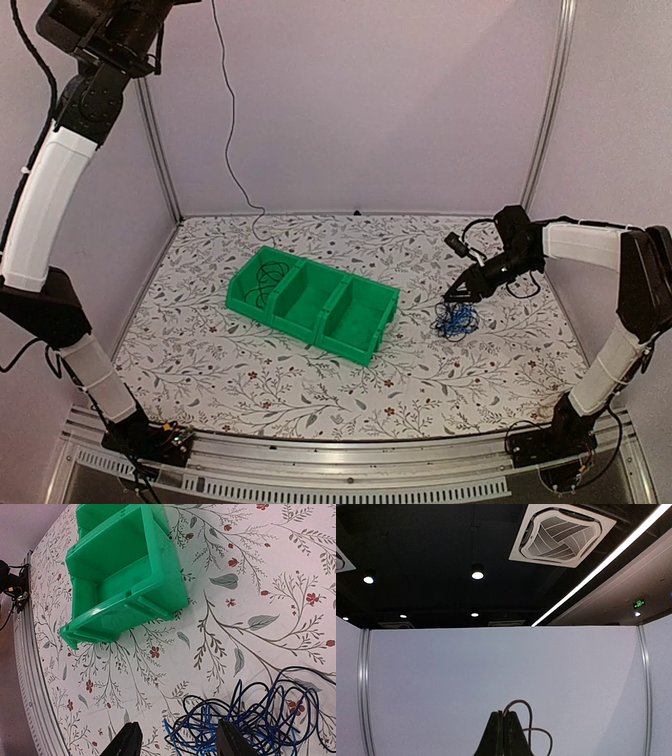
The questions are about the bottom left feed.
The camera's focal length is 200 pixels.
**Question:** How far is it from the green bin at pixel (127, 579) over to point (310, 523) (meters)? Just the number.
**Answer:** 0.256

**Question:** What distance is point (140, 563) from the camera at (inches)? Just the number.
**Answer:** 10.6

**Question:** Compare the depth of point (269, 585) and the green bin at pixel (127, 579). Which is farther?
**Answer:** green bin at pixel (127, 579)

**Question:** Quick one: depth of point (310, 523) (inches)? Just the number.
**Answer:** 6.6

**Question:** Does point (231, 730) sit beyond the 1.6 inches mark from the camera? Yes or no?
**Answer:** yes

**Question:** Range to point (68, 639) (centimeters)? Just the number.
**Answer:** 21.8

